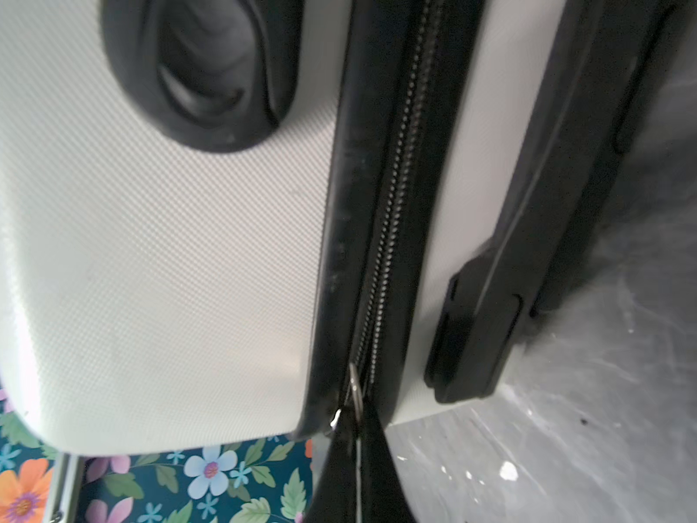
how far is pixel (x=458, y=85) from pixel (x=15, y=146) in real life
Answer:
8.8 cm
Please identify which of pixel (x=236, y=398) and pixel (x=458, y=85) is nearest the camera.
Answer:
pixel (x=458, y=85)
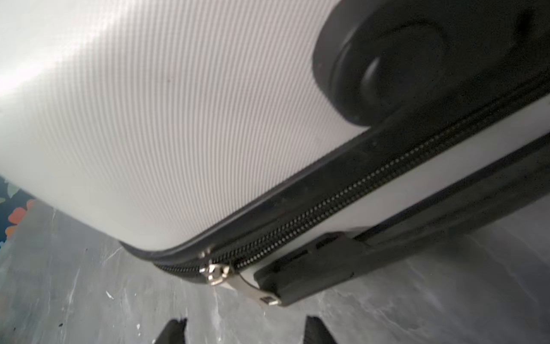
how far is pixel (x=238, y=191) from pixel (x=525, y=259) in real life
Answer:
16.5 cm
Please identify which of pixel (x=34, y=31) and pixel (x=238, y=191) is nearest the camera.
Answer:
pixel (x=34, y=31)
